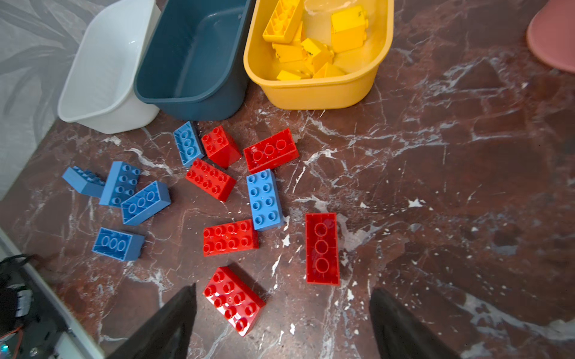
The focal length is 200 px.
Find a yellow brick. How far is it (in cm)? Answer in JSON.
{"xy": [350, 23], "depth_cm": 25.6}
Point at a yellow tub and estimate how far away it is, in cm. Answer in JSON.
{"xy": [330, 92], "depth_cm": 22.6}
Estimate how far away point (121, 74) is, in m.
0.43
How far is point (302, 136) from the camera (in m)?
0.27
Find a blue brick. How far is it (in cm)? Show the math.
Location: (262, 188)
Opposite edges: (258, 172), (270, 228)
Apparent span = √((270 - 258)² + (228 - 172)²) = 57 px
Physical span ≈ 6.5 cm
Distance = focal length · physical span / apparent span = 200 · 6.5 / 57 = 22.8 cm
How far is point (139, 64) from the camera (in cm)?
30.5
